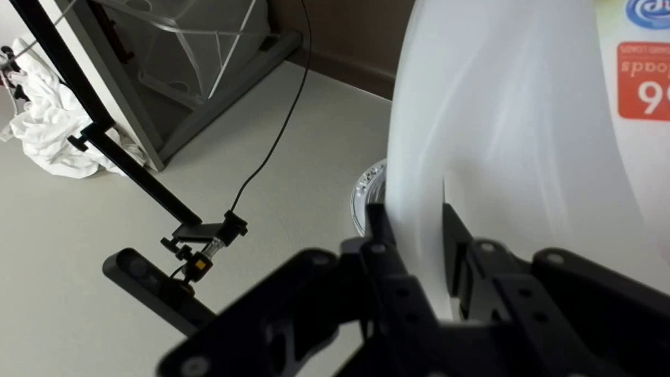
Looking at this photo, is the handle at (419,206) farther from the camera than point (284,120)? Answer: Nope.
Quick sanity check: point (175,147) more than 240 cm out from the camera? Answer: Nope.
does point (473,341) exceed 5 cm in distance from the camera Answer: Yep.
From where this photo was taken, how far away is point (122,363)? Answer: 108.1 cm.
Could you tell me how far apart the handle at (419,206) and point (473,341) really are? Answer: 6.7 cm.
